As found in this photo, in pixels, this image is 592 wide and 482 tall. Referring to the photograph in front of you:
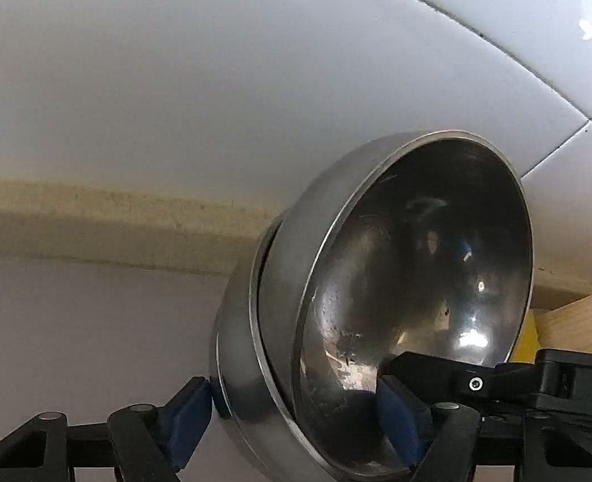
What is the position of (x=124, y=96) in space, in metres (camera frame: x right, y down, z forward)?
(-0.059, -0.052, 0.131)

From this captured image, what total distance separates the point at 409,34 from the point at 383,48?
0.010 meters

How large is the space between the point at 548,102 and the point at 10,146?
0.225m

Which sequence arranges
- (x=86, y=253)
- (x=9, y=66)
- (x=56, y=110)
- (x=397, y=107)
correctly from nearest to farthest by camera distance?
1. (x=9, y=66)
2. (x=56, y=110)
3. (x=397, y=107)
4. (x=86, y=253)

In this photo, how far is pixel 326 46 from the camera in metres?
0.126

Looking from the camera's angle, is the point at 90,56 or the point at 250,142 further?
the point at 250,142

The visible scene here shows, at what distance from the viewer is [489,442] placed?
78mm

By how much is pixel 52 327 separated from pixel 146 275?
57 mm

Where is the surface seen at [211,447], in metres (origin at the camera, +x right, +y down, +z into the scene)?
(-0.042, 0.099, 0.181)

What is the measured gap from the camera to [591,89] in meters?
0.143

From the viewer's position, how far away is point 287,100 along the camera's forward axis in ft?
0.476

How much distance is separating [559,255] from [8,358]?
380 mm

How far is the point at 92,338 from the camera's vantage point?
0.600 ft

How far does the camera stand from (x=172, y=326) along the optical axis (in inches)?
8.04

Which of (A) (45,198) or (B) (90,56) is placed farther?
(A) (45,198)

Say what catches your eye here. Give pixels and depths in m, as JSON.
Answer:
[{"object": "white tiled wall", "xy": [187, 52], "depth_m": 0.121}]

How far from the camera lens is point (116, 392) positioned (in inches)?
6.89

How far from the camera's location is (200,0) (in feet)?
0.345
